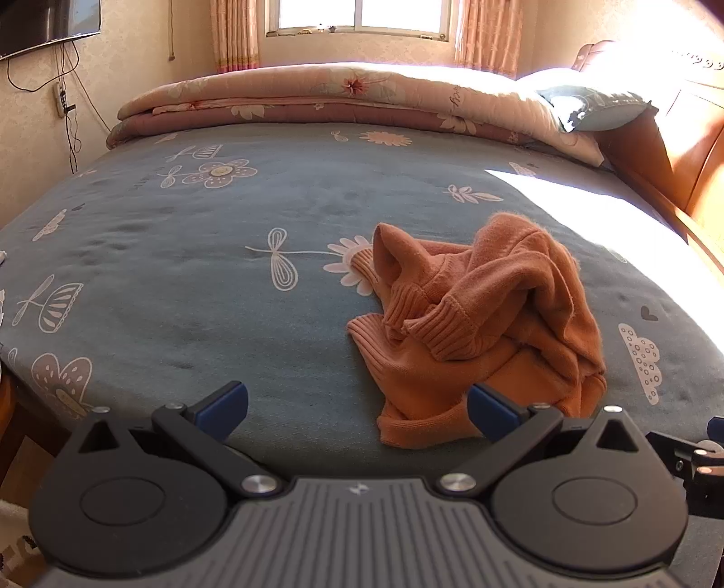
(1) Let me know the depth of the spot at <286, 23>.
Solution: About 76.0 inches
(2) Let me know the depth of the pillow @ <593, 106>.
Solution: About 30.8 inches
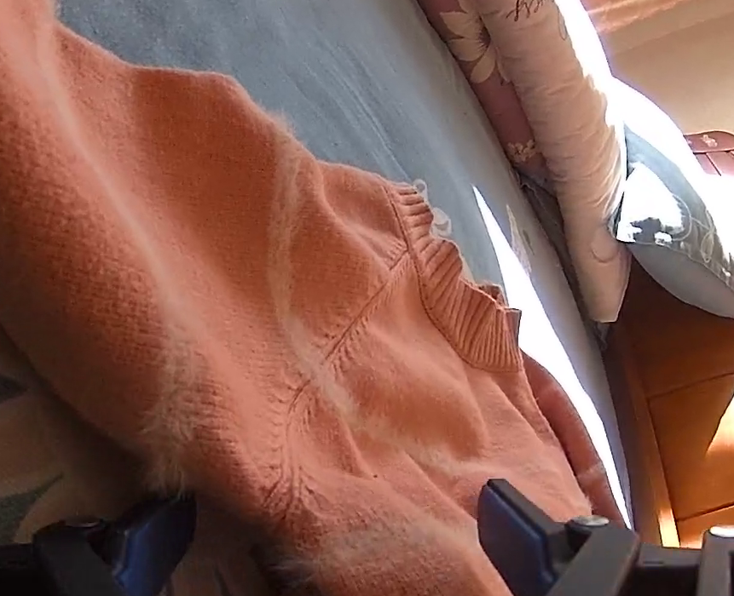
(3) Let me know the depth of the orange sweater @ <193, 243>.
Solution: About 7.3 inches
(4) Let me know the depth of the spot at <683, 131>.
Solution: About 71.4 inches
